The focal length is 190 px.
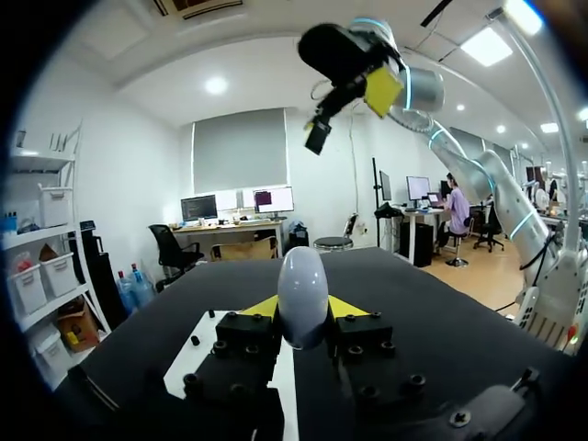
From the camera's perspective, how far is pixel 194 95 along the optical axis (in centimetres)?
183.4

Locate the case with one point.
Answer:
(304, 287)

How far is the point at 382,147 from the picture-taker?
2.819 meters

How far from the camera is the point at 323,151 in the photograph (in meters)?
2.871

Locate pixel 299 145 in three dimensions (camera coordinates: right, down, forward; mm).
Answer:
(-62, -1225, 2847)

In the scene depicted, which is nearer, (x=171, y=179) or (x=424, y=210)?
(x=424, y=210)

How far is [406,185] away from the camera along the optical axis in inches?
112.59

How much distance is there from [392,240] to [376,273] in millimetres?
2555

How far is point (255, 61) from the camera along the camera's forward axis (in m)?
1.480

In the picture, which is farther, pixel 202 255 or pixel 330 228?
pixel 330 228

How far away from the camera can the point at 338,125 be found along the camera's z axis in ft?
9.296

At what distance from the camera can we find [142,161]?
5.886 feet

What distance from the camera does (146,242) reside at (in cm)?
188.1

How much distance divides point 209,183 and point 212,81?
1637 mm

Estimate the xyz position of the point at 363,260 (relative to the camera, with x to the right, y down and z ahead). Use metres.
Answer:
(0.182, 0.110, 0.559)

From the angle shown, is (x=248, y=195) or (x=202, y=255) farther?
(x=248, y=195)

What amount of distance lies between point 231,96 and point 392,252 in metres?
3.295

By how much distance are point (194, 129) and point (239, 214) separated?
1.784 meters
